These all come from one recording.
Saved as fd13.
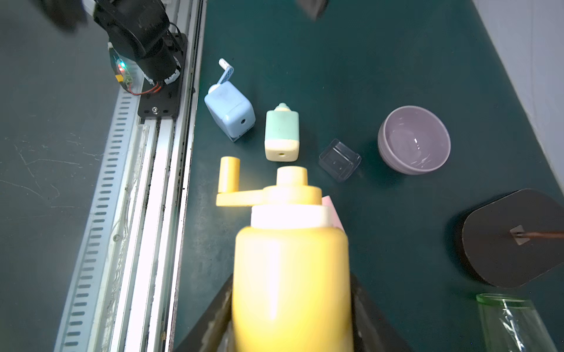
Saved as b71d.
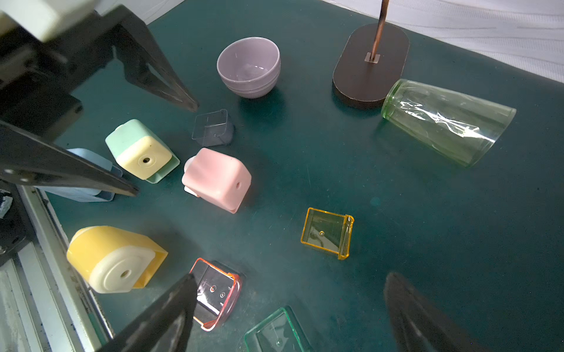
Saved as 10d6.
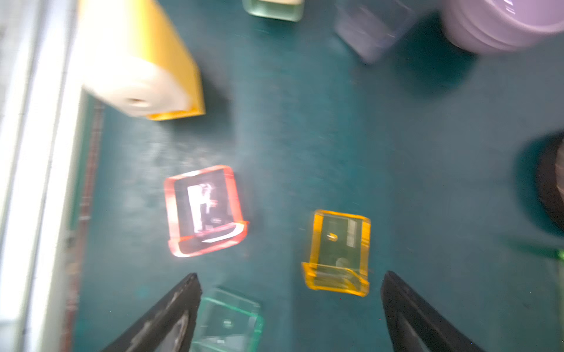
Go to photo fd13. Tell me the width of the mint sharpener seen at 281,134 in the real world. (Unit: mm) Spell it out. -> Fifty-three millimetres.
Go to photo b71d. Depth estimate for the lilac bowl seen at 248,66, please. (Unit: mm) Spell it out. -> Four hundred two millimetres.
